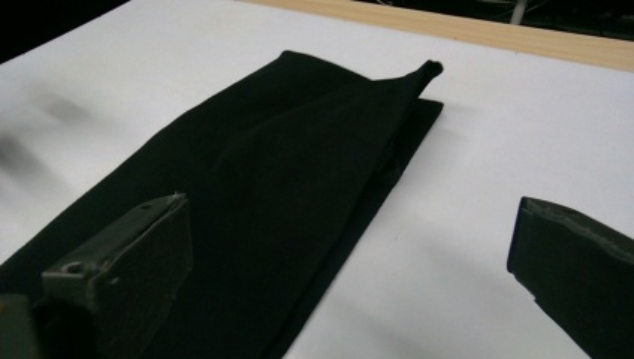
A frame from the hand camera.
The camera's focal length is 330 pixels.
<question>Which one's nearer, the spot at (x=597, y=114) or the spot at (x=85, y=78)?</question>
<answer>spot at (x=597, y=114)</answer>
<question>Tell me if the spot at (x=298, y=147) is nearer to the camera than 10 centimetres. Write 1 for yes and 0 for no.</question>
<answer>0</answer>
<question>What's the depth of the spot at (x=311, y=296) in this frame (centimeters)? Just the number.</question>
<answer>18.8</answer>
<question>Length of the straight line joining the spot at (x=85, y=78) and the spot at (x=311, y=296) (centimeters)? Just the number.</question>
<answer>40.9</answer>
<question>how far is the spot at (x=503, y=289) from the spot at (x=298, y=147) in real life
Answer in centimeters. Just the number.</question>
<answer>16.2</answer>
<question>Is the spot at (x=503, y=289) more in the foreground than the spot at (x=169, y=231)? Write 1 for yes and 0 for no.</question>
<answer>0</answer>
<question>For this image, determine the depth of the spot at (x=479, y=199). Answer in centimeters. Just the number.</question>
<answer>21.7</answer>
